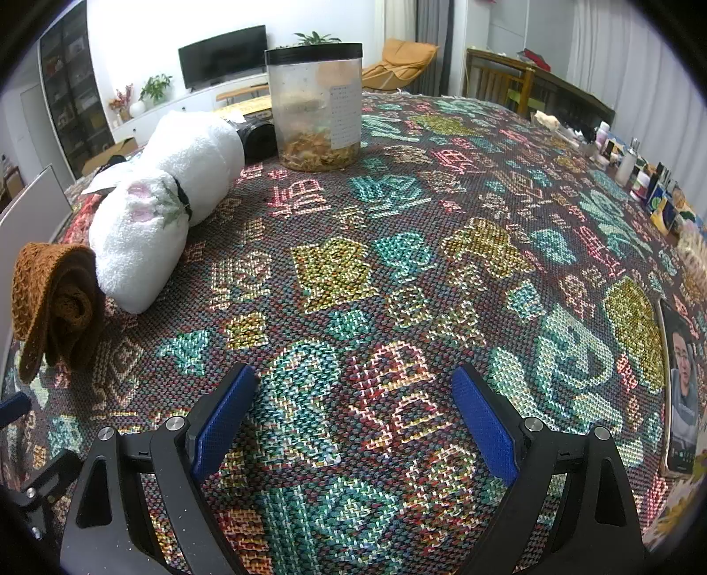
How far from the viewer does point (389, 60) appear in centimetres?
157.5

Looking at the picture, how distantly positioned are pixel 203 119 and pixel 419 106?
38.9cm

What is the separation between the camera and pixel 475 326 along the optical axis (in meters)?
0.124

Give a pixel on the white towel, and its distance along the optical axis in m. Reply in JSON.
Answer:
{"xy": [167, 203], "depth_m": 0.127}

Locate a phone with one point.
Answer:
(682, 384)

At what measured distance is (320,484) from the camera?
8.5 centimetres

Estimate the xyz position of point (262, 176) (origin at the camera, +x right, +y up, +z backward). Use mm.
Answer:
(-80, 106, -224)

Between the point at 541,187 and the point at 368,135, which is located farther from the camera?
the point at 368,135

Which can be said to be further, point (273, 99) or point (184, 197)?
point (273, 99)

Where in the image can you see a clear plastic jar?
(316, 105)

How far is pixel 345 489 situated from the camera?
84mm

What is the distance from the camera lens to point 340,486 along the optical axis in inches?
3.34

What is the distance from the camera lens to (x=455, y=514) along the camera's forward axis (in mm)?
73

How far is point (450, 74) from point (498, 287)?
251.0 centimetres

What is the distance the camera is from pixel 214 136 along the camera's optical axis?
5.70 inches

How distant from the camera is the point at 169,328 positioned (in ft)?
0.421

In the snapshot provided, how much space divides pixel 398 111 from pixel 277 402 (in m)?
0.428

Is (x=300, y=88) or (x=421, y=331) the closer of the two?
(x=421, y=331)

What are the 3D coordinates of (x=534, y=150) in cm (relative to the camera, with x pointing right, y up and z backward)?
(26.9, 20.8, -29.2)
